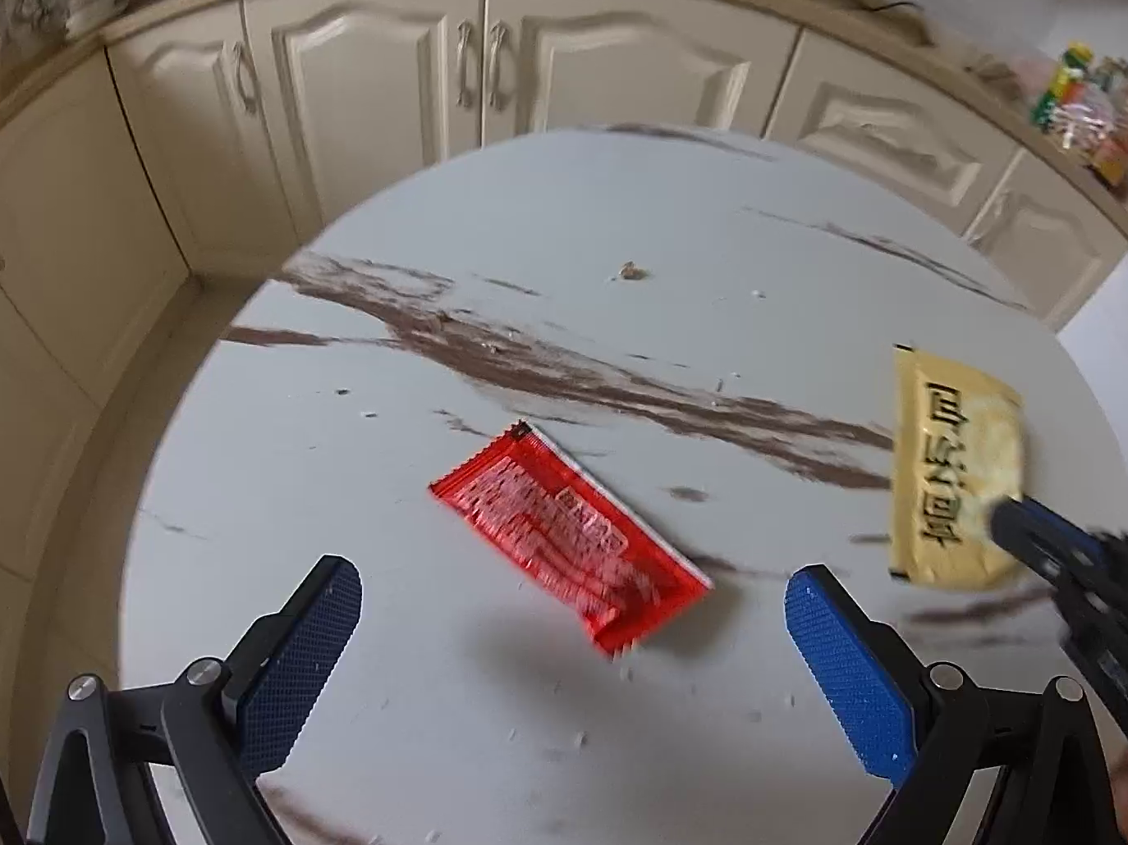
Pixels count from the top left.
### Along whichever side is longest, how long is the red wrapper at (569,542)? A rough figure will do.
roughly 3 in

### What's the camera's distance to the round white marble table at (486,746)? A rough figure will do.
roughly 5 in

### More than 3 in wide: is that true of the red wrapper at (569,542)?
no

